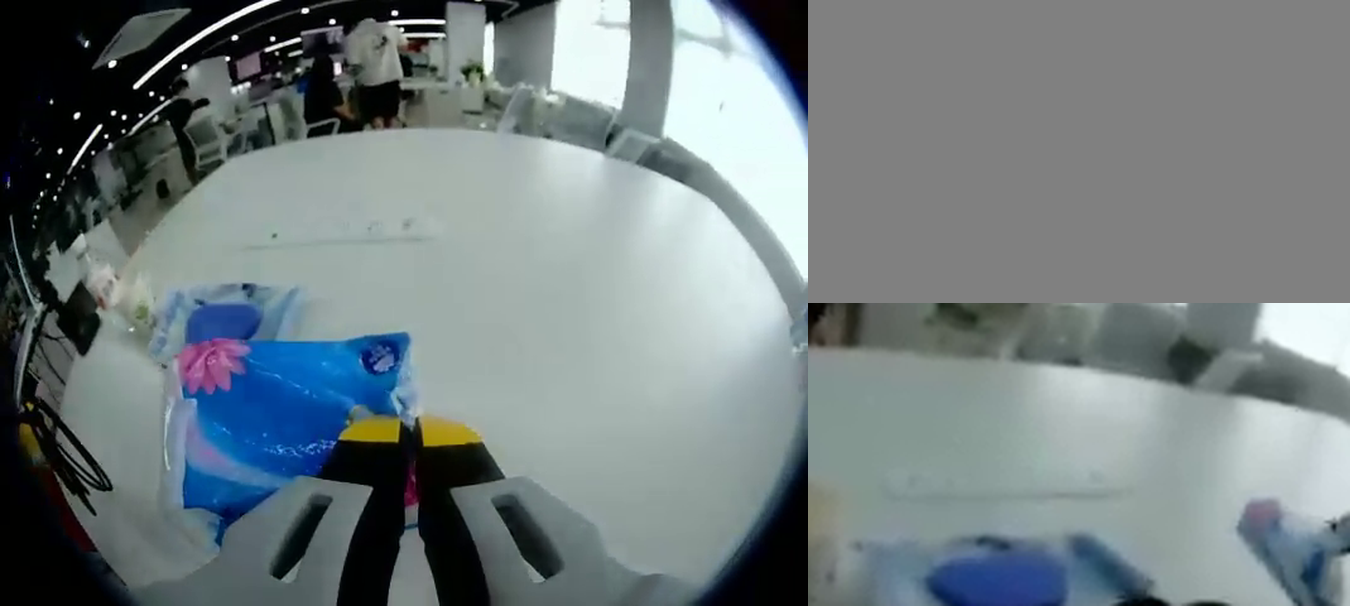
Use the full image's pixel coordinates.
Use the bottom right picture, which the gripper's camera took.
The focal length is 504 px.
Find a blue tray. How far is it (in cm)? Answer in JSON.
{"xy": [896, 590], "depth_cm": 32.7}
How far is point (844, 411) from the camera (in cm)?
62.5
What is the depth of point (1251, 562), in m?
0.524
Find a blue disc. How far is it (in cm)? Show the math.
Position in the image: (995, 583)
Opposite edges: (930, 585), (1065, 585)
Size in pixels = 1065 - 930 = 135 px
Real size ≈ 10.3 cm
Depth = focal length * real size / size in pixels = 504 * 10.3 / 135 = 38.5 cm
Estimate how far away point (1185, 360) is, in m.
2.475
